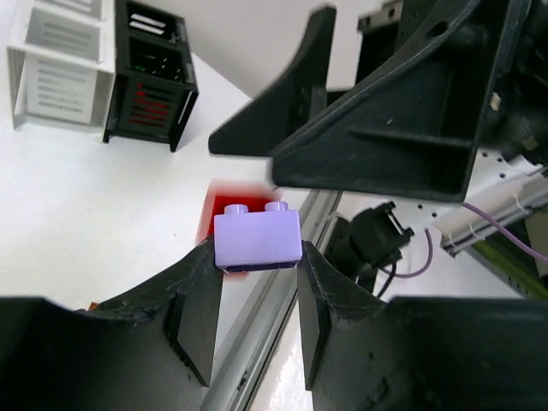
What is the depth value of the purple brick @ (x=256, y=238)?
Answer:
125 mm
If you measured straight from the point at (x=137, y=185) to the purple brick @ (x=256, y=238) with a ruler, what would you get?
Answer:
415 mm
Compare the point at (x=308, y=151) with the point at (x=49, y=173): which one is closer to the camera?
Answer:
The point at (x=308, y=151)
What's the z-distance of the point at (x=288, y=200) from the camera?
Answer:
633 mm
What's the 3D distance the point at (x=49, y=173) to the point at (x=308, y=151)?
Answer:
440 mm
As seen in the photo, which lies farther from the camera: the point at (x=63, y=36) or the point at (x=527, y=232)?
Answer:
The point at (x=527, y=232)
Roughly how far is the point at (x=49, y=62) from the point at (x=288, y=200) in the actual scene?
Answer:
410 mm
